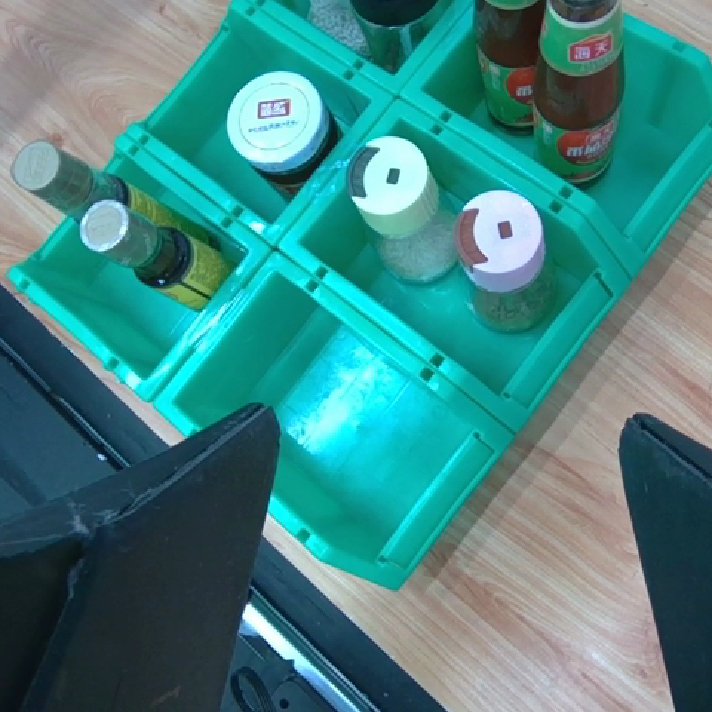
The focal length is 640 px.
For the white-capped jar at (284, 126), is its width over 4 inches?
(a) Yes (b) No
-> b
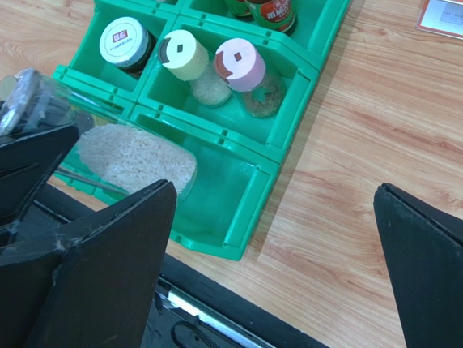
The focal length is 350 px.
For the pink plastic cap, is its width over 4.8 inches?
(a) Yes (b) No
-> b
